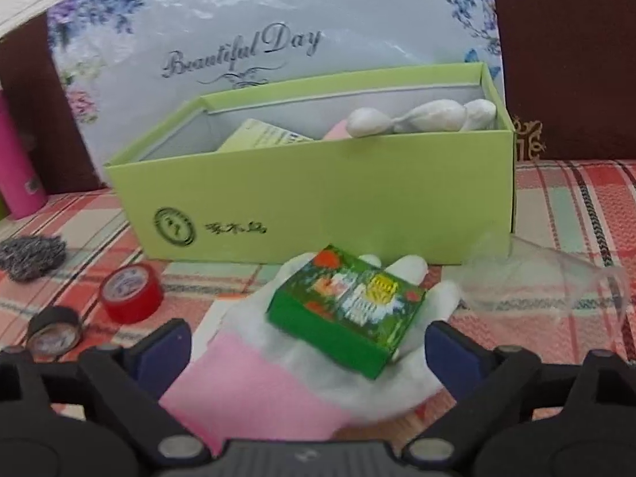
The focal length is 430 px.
1. If the arm carries something sideways from the red tape roll seen at (131, 295) to the steel scourer, which direction does it move across the picture, right or left?
Left.
2. If this photo were flipped top to bottom, would the steel scourer appear to the left or right of the red tape roll seen at (131, 295)?
Left.
3. Starting at the middle of the photo, does the path to the black tape roll seen at (55, 332) head away from or towards the left border?
Towards.
